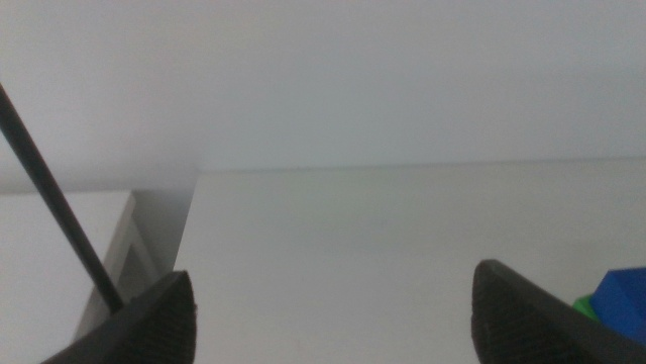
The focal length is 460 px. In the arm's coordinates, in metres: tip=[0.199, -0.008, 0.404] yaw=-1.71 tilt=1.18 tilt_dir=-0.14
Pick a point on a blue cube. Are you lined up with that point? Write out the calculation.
Blue cube: at (618, 301)
Spot straight below the gripper: below the picture
Error right in the picture: about 0.260 m
Error up in the picture: about 0.162 m
Picture right, in the arm's axes = (cos(yaw), sin(yaw)) = (cos(-1.71), sin(-1.71)) = (-0.139, -0.990)
Picture up, in the arm's axes = (-sin(yaw), cos(yaw)) = (0.990, -0.139)
Move = error right * picture right + error up * picture up = 0.260 * (-0.139, -0.990) + 0.162 * (0.990, -0.139) = (0.124, -0.280) m
Target = tip + move = (0.199, -0.008) + (0.124, -0.280) = (0.323, -0.288) m
Length of the move = sqrt(0.124^2 + (-0.280)^2) = 0.306 m
Lined up (within 0.02 m)? 0.306 >= 0.02, so no
